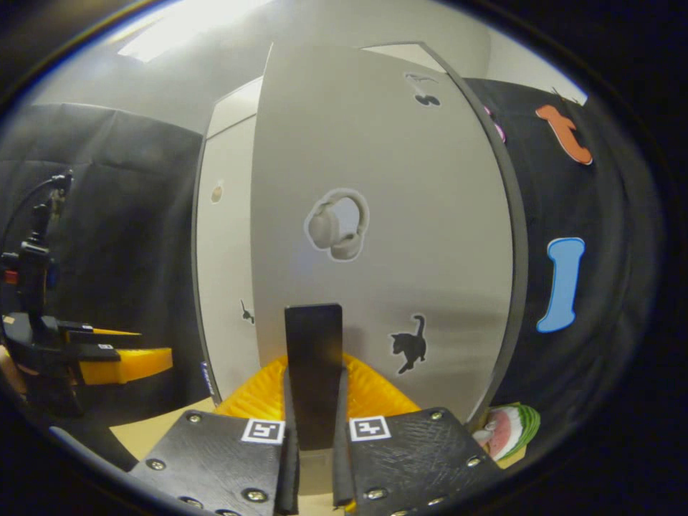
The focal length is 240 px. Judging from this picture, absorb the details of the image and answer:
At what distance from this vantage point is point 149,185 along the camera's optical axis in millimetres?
488

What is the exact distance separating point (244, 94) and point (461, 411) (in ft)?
2.19

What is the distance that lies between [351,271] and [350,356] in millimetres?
60

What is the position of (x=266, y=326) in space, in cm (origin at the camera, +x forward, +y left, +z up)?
(12.8, 4.6, -4.7)

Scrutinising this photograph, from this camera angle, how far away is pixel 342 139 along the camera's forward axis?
0.435 ft

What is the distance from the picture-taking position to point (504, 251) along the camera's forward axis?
0.14m

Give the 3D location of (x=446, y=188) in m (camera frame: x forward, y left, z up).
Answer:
(0.140, -0.071, 0.053)

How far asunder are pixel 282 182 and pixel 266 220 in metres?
0.03

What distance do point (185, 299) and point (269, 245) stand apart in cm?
60.9

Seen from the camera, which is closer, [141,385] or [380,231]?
[380,231]

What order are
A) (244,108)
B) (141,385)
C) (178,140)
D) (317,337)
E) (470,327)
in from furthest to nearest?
1. (178,140)
2. (141,385)
3. (244,108)
4. (470,327)
5. (317,337)

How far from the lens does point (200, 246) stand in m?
0.35

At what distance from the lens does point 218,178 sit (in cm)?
33.4

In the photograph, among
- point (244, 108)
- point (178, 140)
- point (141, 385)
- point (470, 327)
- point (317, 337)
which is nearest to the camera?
point (317, 337)

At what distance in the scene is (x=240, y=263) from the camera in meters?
0.31

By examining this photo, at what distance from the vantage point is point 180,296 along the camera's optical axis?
53.4 centimetres

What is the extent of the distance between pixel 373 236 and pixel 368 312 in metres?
0.05

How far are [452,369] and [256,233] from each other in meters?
0.18

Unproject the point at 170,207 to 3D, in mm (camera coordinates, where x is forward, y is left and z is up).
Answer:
(545, 526, 184)

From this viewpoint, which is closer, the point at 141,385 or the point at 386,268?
the point at 386,268

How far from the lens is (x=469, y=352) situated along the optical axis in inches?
5.70

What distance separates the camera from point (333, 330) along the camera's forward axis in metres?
0.11
